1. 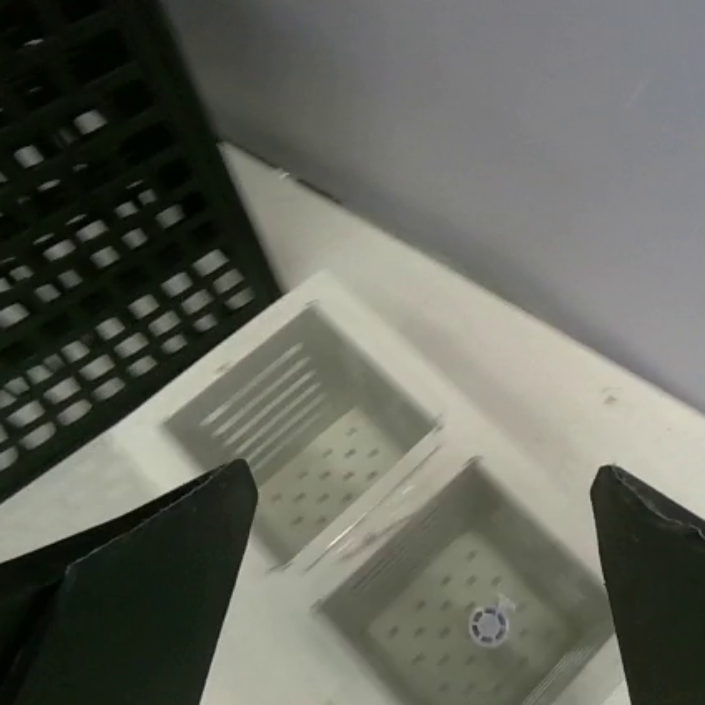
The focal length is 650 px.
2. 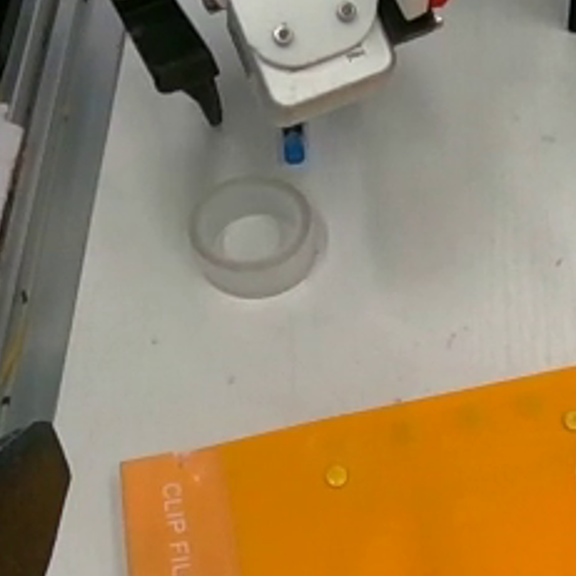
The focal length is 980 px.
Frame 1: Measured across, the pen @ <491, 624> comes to 0.021 meters.
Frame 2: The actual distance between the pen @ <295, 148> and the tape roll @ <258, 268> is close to 0.073 meters.
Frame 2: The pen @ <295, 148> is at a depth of 0.435 meters.
